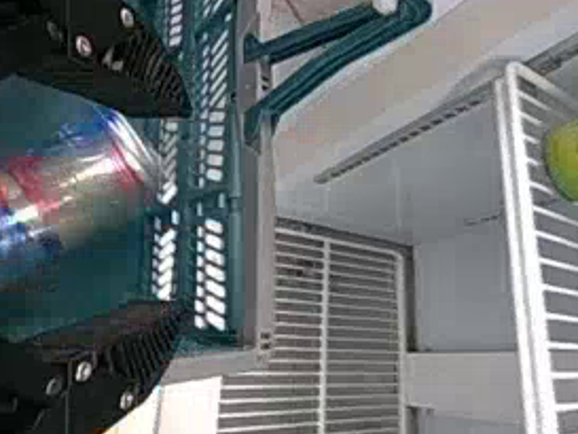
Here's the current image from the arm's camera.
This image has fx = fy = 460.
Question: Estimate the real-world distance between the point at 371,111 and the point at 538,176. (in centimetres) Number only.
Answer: 16.6

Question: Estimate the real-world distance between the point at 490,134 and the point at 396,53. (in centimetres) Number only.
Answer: 12.5

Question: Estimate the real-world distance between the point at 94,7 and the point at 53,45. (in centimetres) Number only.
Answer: 1.8

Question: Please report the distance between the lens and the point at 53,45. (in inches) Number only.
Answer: 4.8

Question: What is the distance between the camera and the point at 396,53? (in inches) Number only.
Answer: 14.9

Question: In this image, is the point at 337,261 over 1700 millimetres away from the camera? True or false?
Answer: false

